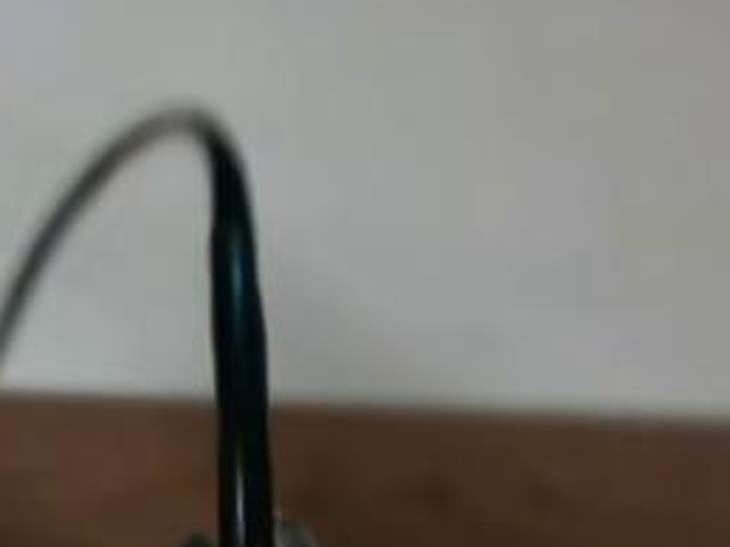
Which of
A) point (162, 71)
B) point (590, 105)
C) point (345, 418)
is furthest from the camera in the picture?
point (345, 418)

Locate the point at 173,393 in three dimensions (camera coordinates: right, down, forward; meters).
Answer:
(-0.149, 0.093, 0.693)

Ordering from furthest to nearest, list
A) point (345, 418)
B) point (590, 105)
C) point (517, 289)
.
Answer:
point (345, 418), point (517, 289), point (590, 105)

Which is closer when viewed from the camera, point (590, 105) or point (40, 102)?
point (40, 102)

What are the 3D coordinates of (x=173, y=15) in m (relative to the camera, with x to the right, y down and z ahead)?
(-0.107, -0.144, 0.503)

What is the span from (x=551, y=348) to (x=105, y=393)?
0.336 m

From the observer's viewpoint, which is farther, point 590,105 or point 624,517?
point 624,517

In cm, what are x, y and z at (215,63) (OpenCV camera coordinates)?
(-8.7, -12.1, 52.3)

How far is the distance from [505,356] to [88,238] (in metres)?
0.314

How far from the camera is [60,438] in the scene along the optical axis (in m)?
0.653

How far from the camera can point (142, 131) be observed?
0.546 metres

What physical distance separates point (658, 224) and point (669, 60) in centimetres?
11.7

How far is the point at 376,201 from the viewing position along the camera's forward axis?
1.946 ft

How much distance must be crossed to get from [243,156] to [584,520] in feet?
1.134

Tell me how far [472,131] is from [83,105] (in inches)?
9.19

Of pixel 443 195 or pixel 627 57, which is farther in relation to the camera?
pixel 443 195

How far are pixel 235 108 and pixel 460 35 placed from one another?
0.442 feet

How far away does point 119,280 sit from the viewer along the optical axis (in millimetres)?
618

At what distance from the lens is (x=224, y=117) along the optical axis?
54.6 cm

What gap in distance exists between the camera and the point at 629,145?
58.4cm

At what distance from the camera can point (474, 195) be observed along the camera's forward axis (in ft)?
1.964

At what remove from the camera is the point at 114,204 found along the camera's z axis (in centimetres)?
57.7

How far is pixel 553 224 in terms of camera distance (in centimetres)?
61.7
